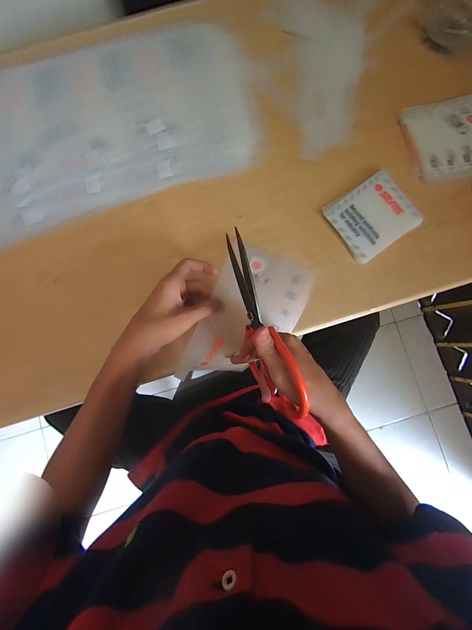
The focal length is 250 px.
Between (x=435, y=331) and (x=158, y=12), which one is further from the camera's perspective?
(x=435, y=331)

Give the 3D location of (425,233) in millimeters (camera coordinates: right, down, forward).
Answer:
(280, -120, 368)

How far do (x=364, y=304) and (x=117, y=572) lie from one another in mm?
401

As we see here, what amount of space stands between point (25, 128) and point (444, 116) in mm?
635

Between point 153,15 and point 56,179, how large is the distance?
321 mm

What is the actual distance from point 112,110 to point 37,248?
241 mm

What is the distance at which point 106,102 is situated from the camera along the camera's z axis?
1.272 feet

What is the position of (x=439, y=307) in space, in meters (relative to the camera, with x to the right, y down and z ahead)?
(0.842, -0.029, 1.034)

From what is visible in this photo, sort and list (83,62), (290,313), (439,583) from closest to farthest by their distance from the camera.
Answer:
(439,583) < (290,313) < (83,62)

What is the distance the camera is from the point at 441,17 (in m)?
0.386

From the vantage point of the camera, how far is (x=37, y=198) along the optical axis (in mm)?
376

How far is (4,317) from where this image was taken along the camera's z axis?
36.6 cm

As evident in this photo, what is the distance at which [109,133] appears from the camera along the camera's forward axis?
0.383m

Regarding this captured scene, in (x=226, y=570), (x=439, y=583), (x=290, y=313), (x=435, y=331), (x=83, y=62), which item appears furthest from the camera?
(x=435, y=331)

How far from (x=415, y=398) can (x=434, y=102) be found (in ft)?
3.609

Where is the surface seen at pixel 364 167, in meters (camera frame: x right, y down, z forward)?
(0.193, -0.221, 0.374)

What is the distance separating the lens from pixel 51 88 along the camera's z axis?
39.0 cm

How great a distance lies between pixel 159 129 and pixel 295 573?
538 millimetres

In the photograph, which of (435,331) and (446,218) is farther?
(435,331)

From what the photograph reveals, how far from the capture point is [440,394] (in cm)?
107.1

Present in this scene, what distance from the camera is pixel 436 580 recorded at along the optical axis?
0.200 metres

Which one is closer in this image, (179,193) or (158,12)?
(179,193)

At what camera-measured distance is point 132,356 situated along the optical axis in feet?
0.885
